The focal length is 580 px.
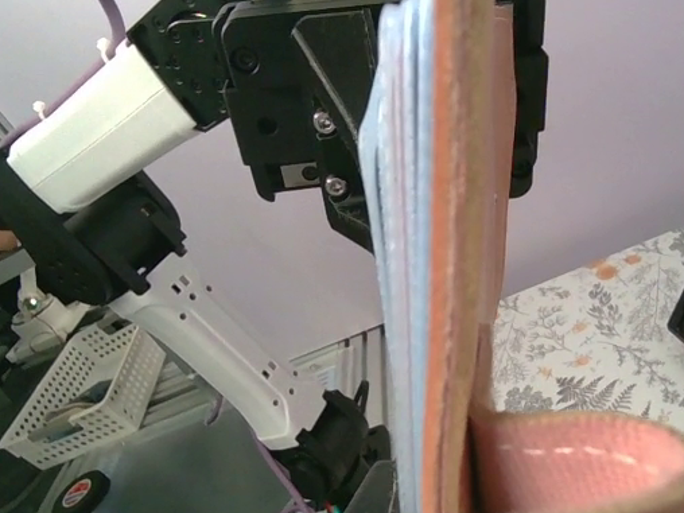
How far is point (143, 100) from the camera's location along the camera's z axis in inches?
13.00

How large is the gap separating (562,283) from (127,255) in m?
0.547

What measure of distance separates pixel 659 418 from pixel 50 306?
4.389 ft

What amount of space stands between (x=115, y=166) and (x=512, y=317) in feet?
1.760

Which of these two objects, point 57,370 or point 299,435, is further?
point 57,370

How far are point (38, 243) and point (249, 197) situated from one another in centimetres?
35.7

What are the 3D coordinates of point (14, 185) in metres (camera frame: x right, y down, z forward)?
(-0.215, -0.046, 0.425)

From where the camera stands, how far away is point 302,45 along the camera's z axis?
16.2cm

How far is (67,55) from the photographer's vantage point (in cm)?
71.8

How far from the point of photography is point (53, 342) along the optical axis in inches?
55.10

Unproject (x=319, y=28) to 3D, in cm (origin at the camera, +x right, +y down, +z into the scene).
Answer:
(-0.5, -6.1, 16.0)

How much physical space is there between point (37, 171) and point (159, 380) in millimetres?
728

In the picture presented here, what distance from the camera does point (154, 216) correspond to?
0.483 meters

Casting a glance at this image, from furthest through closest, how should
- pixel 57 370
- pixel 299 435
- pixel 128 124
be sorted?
pixel 57 370 → pixel 299 435 → pixel 128 124

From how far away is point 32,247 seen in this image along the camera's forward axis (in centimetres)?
45.5

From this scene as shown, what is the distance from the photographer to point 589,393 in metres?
0.587

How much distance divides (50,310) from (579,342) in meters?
1.221

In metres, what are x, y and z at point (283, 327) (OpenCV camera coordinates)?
(-0.084, 0.109, 0.894)

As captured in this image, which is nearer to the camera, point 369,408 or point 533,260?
point 369,408

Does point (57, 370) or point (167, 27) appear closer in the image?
point (167, 27)

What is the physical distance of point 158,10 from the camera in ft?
0.928

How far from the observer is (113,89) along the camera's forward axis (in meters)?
0.340

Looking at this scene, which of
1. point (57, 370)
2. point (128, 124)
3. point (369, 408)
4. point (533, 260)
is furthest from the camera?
point (57, 370)
